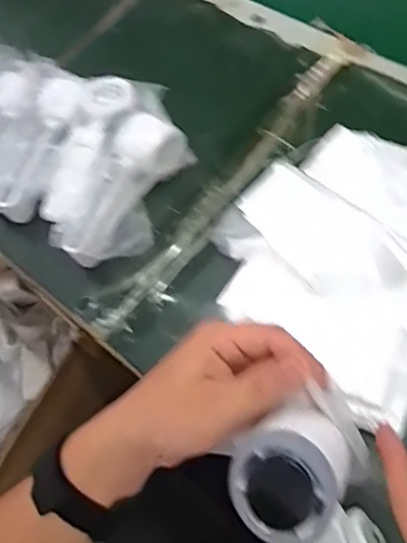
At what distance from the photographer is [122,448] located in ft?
1.15

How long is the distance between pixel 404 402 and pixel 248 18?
0.49 metres

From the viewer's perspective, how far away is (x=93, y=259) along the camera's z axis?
52.3 cm

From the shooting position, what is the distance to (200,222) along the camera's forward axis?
0.54m

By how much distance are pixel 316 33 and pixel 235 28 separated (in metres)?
0.10

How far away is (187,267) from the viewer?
526 millimetres

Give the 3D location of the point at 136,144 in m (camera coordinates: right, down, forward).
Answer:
(-0.068, -0.130, 0.537)

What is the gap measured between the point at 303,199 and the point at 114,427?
0.742ft

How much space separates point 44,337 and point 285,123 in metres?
0.57

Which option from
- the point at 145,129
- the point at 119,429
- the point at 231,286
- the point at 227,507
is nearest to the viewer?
the point at 119,429

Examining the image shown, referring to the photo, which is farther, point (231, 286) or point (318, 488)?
point (231, 286)

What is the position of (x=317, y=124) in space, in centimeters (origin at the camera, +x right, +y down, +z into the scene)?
(12.4, -16.1, 55.8)

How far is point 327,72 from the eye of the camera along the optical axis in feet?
1.93

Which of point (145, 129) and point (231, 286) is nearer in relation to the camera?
point (231, 286)

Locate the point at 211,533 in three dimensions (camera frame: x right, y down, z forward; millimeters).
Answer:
(12, 266, 624)

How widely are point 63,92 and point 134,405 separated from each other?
0.36 metres

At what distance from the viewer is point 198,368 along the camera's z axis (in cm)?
34.0

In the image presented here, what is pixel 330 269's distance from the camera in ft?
1.45

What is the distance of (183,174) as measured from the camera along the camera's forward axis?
572 millimetres

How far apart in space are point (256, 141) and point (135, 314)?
21.7cm

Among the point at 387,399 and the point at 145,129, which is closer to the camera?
the point at 387,399

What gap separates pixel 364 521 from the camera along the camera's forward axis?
0.32 m

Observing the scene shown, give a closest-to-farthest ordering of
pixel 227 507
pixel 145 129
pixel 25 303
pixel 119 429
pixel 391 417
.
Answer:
pixel 119 429, pixel 391 417, pixel 145 129, pixel 227 507, pixel 25 303
